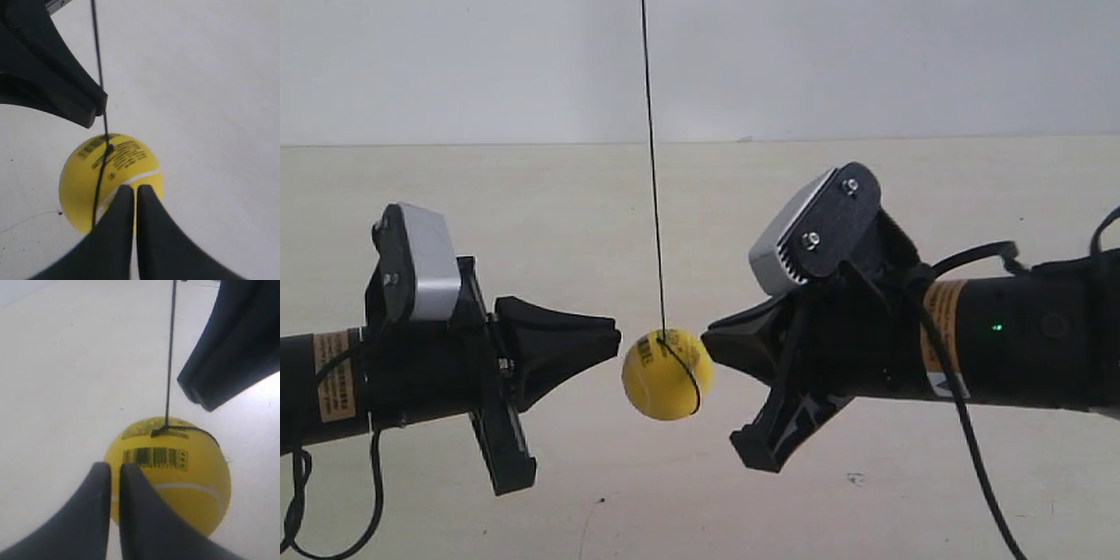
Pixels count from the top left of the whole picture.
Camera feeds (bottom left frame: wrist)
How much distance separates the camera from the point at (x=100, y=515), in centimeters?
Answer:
8 cm from the camera.
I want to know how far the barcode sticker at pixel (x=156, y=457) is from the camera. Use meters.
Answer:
I'd say 0.13 m.
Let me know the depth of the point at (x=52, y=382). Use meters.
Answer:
0.43 m or so.
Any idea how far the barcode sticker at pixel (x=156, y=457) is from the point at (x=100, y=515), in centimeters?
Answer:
They're about 5 cm apart.
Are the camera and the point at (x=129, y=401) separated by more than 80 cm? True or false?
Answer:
False.
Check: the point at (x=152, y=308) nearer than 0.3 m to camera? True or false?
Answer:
False.
